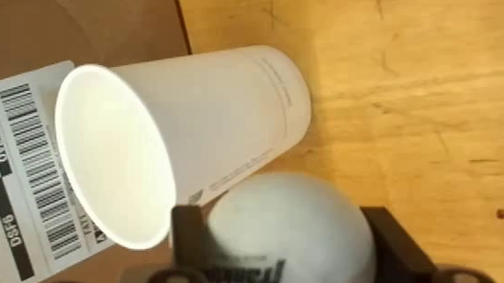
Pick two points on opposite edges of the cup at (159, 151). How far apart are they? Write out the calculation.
Physical span ≈ 12.3 cm
Endpoints: (62, 163), (302, 135)
Span in the image = √((302 - 62)² + (163 - 135)²) = 242 px
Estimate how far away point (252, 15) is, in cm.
35.6
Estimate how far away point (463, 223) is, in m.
0.30
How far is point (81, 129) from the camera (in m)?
0.33
